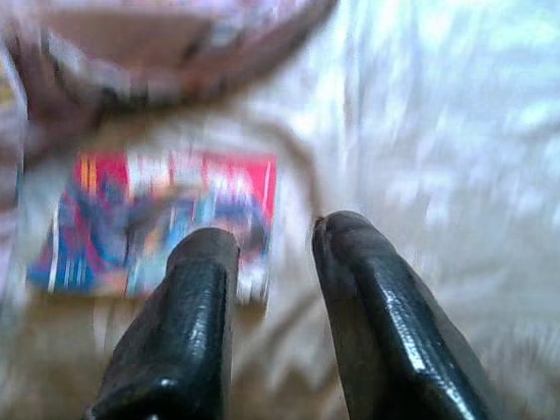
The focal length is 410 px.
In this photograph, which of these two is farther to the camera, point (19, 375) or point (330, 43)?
point (330, 43)

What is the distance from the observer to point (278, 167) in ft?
1.34

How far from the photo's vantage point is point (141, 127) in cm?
44.9

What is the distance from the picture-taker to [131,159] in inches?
16.59

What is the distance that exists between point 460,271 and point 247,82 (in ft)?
1.00

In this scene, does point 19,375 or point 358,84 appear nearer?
point 19,375

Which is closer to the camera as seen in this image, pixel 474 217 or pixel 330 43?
pixel 474 217

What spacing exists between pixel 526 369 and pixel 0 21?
0.57 m

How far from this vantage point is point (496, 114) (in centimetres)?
43.1

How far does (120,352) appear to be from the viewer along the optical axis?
62mm

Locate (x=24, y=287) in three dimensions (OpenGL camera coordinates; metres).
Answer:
(-0.228, -0.069, -0.359)

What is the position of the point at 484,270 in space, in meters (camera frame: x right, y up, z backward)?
(0.172, -0.051, -0.344)

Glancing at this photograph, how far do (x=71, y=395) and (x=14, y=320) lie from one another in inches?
3.26

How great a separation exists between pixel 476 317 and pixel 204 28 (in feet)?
1.27

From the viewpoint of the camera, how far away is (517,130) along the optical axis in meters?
0.42

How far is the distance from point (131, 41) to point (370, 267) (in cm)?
44.7

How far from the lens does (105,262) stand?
1.182ft

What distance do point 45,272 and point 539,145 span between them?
0.48 metres

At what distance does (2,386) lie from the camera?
34.2cm

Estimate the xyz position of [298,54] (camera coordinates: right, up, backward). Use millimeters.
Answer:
(22, 189, -498)

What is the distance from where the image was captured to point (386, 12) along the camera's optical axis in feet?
1.75
